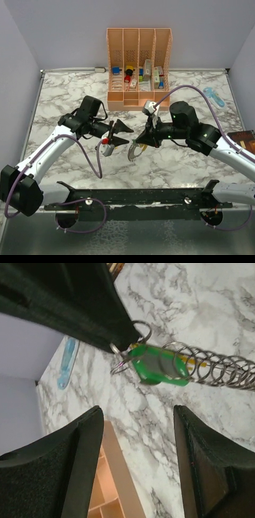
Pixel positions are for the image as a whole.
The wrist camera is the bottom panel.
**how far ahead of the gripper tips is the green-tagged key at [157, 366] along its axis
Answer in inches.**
0.4 inches.

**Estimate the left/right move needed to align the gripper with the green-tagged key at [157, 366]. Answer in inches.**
Right 0.4 inches.

